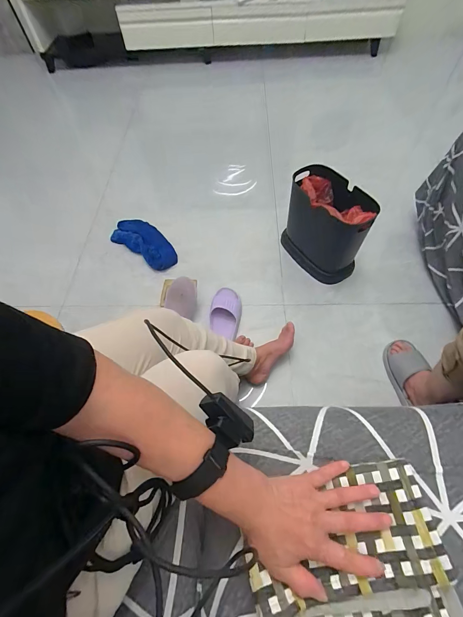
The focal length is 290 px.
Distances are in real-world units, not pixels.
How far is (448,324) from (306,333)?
474mm

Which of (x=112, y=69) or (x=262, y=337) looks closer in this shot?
(x=262, y=337)

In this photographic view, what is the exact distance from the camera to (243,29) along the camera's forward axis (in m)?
1.92

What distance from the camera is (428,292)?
3.496ft

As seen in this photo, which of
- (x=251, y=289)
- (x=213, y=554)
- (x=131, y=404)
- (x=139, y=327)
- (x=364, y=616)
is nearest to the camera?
(x=131, y=404)

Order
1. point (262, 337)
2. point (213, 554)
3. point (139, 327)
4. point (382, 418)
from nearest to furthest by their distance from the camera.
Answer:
point (213, 554)
point (382, 418)
point (139, 327)
point (262, 337)

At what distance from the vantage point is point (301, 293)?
1.08 metres

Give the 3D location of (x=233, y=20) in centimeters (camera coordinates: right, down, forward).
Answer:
(1.5, -179.9, 183.5)

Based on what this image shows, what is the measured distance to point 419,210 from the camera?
1175 millimetres

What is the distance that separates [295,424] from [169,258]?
0.85 m

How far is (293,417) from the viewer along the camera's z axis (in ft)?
1.46

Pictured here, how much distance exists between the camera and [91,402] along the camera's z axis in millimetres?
250

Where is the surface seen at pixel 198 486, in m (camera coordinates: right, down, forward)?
(-0.032, 0.174, 0.286)

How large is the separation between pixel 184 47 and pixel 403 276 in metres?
2.01

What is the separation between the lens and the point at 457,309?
0.95m

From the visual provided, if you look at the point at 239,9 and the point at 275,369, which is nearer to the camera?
the point at 275,369

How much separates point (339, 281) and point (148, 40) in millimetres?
2027

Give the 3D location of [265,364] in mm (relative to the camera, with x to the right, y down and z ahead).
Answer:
(101, 163, 858)

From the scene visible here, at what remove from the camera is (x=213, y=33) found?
6.210 feet

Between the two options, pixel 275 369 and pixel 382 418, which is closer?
pixel 382 418

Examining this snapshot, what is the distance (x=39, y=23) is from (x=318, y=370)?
8.208 ft

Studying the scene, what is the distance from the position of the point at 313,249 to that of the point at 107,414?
1.00m

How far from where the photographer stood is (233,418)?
33.2cm
